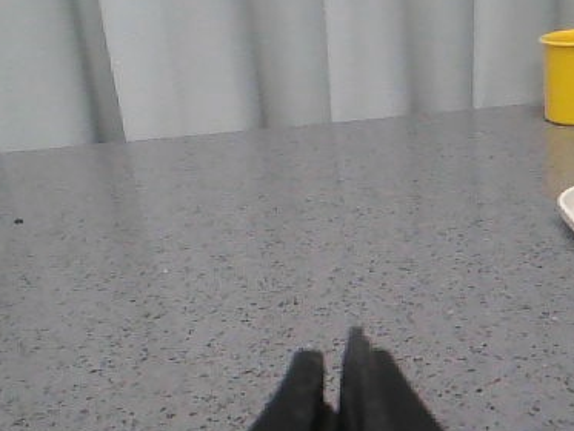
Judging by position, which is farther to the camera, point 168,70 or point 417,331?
point 168,70

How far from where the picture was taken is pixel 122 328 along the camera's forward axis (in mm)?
365

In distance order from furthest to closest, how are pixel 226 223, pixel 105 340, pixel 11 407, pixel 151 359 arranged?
pixel 226 223, pixel 105 340, pixel 151 359, pixel 11 407

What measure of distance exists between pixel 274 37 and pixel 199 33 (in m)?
0.07

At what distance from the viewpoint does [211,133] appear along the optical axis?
735mm

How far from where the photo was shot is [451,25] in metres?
0.70

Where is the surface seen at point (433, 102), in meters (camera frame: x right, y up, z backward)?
(0.142, 0.110, -0.728)

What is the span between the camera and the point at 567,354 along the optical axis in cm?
28.9

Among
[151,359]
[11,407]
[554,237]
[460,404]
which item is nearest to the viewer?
[460,404]

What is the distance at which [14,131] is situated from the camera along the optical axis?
29.21 inches

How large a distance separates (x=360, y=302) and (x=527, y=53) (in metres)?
0.44

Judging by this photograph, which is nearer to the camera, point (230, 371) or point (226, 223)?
point (230, 371)

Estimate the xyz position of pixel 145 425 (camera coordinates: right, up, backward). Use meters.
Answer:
(-0.052, -0.078, -0.285)

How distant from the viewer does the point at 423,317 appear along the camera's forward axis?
1.095ft

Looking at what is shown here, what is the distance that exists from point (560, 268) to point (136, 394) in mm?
208

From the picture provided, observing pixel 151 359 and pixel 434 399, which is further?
pixel 151 359

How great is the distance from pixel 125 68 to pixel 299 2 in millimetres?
172

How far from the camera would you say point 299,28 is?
0.71 meters

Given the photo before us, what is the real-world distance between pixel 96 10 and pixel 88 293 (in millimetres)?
386

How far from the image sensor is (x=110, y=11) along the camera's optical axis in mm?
699

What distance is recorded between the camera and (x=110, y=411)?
29.8cm

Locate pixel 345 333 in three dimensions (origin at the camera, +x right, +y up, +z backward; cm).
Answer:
(2.6, -5.2, -33.1)

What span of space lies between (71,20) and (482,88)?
386 millimetres
